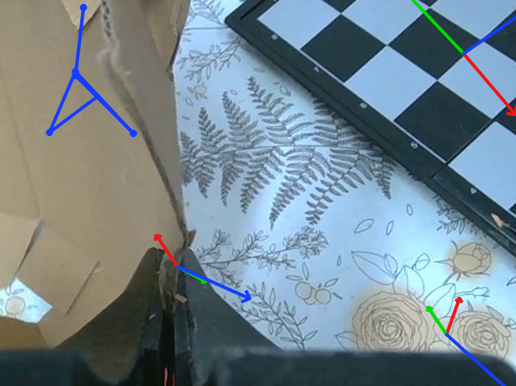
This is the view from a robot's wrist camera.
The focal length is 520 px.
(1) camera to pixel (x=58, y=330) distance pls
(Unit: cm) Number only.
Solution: 28.5
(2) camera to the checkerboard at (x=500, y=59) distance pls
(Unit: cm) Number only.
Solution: 31.0
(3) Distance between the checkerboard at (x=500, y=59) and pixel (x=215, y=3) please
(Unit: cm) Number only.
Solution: 18.0
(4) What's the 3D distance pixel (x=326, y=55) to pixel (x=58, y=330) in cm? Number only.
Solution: 22.5
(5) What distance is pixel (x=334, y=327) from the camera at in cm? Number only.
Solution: 28.2
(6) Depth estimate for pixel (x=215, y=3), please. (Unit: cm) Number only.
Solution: 36.4
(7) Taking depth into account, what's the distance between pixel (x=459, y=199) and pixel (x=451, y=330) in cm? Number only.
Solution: 6.6
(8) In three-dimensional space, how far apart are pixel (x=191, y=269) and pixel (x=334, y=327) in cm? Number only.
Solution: 17.8
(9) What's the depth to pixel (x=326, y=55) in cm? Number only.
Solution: 31.9
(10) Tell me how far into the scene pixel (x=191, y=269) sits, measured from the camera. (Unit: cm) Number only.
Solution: 12.1
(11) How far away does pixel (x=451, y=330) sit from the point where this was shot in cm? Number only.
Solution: 28.0
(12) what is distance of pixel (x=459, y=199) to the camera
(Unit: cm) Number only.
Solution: 28.3
